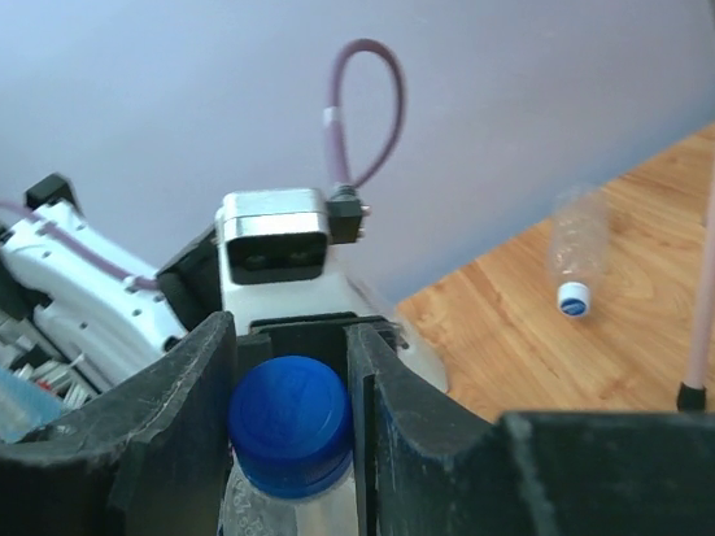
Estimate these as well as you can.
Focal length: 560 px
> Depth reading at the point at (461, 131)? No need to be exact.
~768 millimetres
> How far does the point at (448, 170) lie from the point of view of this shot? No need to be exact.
~784 millimetres
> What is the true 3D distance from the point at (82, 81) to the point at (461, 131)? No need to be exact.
~496 millimetres
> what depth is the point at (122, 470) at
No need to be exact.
~64 millimetres
